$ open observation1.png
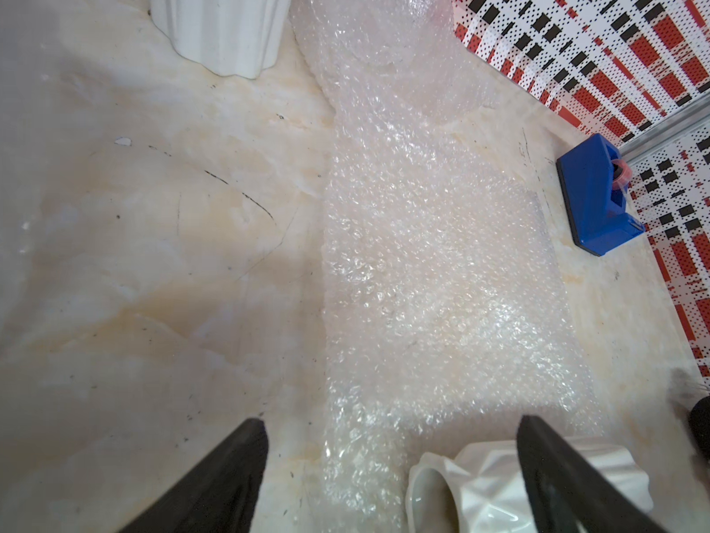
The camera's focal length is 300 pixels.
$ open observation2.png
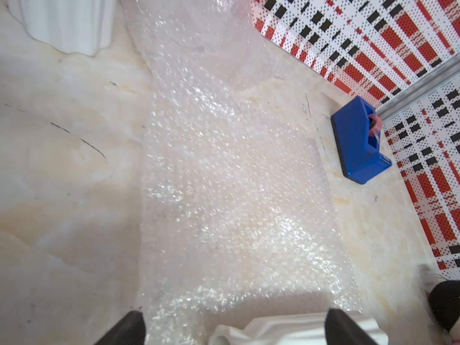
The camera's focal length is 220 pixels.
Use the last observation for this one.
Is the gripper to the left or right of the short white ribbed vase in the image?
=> right
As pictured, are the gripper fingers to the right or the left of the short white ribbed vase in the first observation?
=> right
